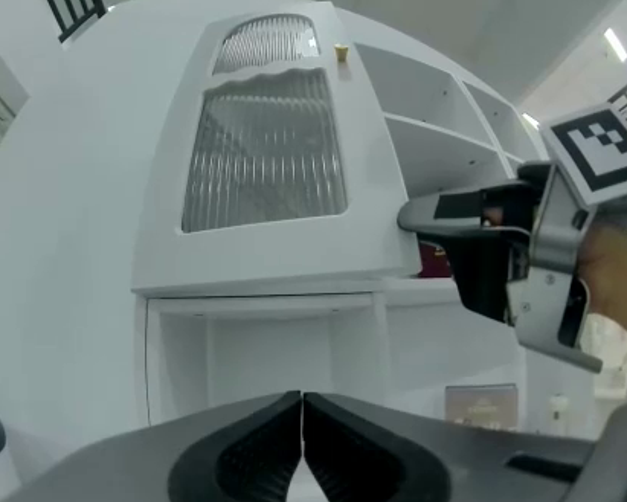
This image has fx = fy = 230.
Question: How much more depth does the point at x=244, y=397 have than the point at x=385, y=397? Answer in a sentence.
Answer: My estimate is 16.4 centimetres.

Question: What distance separates the point at x=382, y=156 from the camera? Tell me briefly.
Answer: Estimated at 24.0 centimetres.

Question: How far is the point at x=360, y=325 from where the picture was taken? Tell me briefly.
Answer: About 31.7 centimetres from the camera.

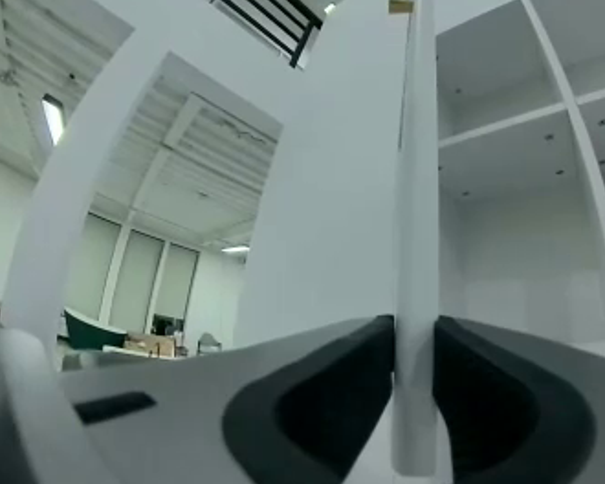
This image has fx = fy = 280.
Question: How much more depth does the point at x=244, y=101 have than the point at x=351, y=171? Answer in a sentence.
Answer: My estimate is 60.7 centimetres.

Question: What distance separates the point at x=539, y=319 from the camera? Tell me briefly.
Answer: Estimated at 38.1 centimetres.

Question: How far is the point at x=230, y=253 from where the picture was taken? Tell me briefly.
Answer: About 683.4 centimetres from the camera.

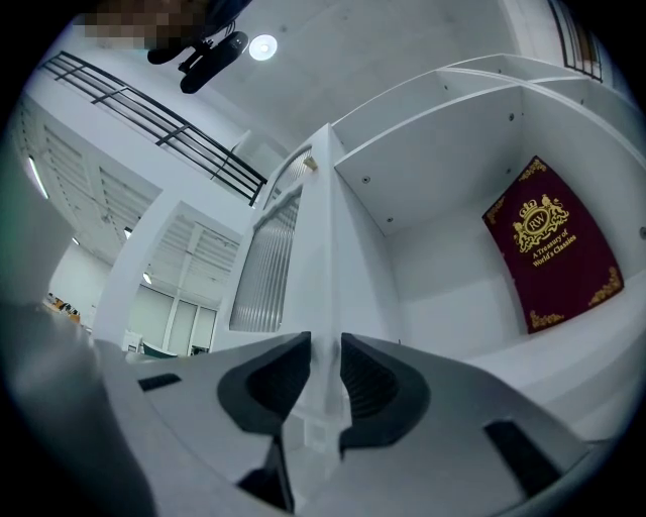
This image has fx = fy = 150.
Question: What distance separates the point at x=320, y=190 from the camera? Tell me briefly.
Answer: Estimated at 20.7 centimetres.

Question: How far is the point at x=305, y=302 from where the picture was taken? Tell me briefly.
Answer: About 13.8 centimetres from the camera.

